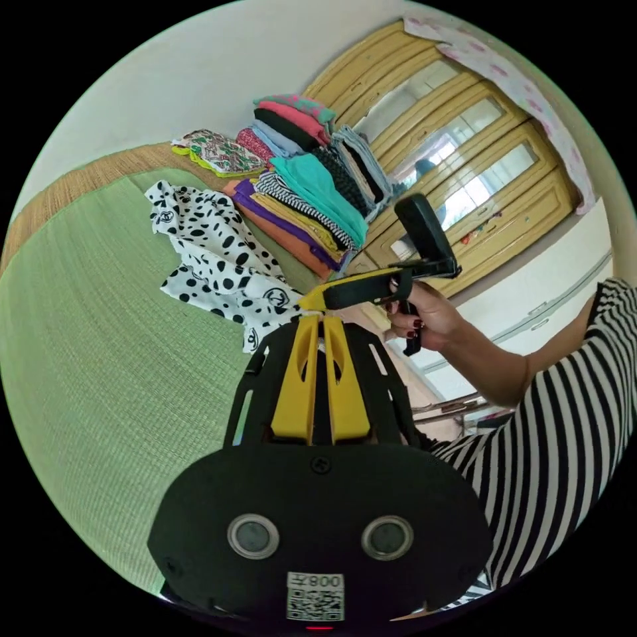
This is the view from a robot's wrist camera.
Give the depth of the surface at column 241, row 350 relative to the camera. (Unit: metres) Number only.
0.345
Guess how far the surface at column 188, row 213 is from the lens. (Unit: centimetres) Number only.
36.1
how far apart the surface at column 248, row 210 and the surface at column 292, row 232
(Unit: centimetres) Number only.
16.9
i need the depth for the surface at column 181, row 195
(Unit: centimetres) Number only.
35.7
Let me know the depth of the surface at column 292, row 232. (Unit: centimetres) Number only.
56.4
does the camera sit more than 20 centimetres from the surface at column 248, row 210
yes
